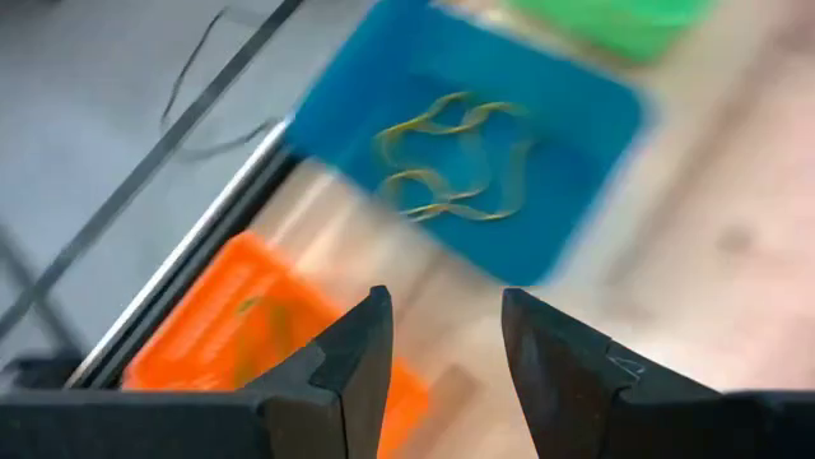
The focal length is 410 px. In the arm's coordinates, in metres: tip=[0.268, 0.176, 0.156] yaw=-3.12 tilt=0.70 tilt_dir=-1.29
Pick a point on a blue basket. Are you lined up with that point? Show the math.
Blue basket: at (417, 55)
Where the gripper would land, going straight down: (484, 344)
Offset right in the picture ≈ -0.036 m
Offset up in the picture ≈ 0.206 m
Picture right, in the arm's axes = (cos(yaw), sin(yaw)) = (cos(-3.12), sin(-3.12)) = (-1.000, -0.022)
Picture up, in the arm's axes = (-sin(yaw), cos(yaw)) = (0.022, -1.000)
Move = offset right * picture right + offset up * picture up = -0.036 * (-1.000, -0.022) + 0.206 * (0.022, -1.000) = (0.041, -0.205) m
New position = tip + move = (0.268, 0.176) + (0.041, -0.205) = (0.309, -0.029) m
Distance to move = sqrt(0.041^2 + (-0.205)^2) = 0.209 m
Lined up (within 0.02 m)? 0.209 >= 0.02, so no
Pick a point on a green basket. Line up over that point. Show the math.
Green basket: at (632, 26)
Where the gripper would land, going straight down: (484, 344)
Offset right in the picture ≈ 0.104 m
Offset up in the picture ≈ 0.184 m
Picture right, in the arm's axes = (cos(yaw), sin(yaw)) = (cos(-3.12), sin(-3.12)) = (-1.000, -0.022)
Picture up, in the arm's axes = (-sin(yaw), cos(yaw)) = (0.022, -1.000)
Move = offset right * picture right + offset up * picture up = 0.104 * (-1.000, -0.022) + 0.184 * (0.022, -1.000) = (-0.100, -0.186) m
New position = tip + move = (0.268, 0.176) + (-0.100, -0.186) = (0.168, -0.010) m
Distance to move = sqrt((-0.100)^2 + (-0.186)^2) = 0.211 m
Lined up before the move (within 0.02 m)? 0.211 >= 0.02, so no
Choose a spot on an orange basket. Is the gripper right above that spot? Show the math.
Orange basket: at (250, 314)
Where the gripper would land, going straight down: (484, 344)
Offset right in the picture ≈ -0.161 m
Offset up in the picture ≈ 0.022 m
Picture right, in the arm's axes = (cos(yaw), sin(yaw)) = (cos(-3.12), sin(-3.12)) = (-1.000, -0.022)
Picture up, in the arm's axes = (-sin(yaw), cos(yaw)) = (0.022, -1.000)
Move = offset right * picture right + offset up * picture up = -0.161 * (-1.000, -0.022) + 0.022 * (0.022, -1.000) = (0.161, -0.018) m
New position = tip + move = (0.268, 0.176) + (0.161, -0.018) = (0.429, 0.158) m
Distance to move = sqrt(0.161^2 + (-0.018)^2) = 0.162 m
Lined up (within 0.02 m)? 0.162 >= 0.02, so no
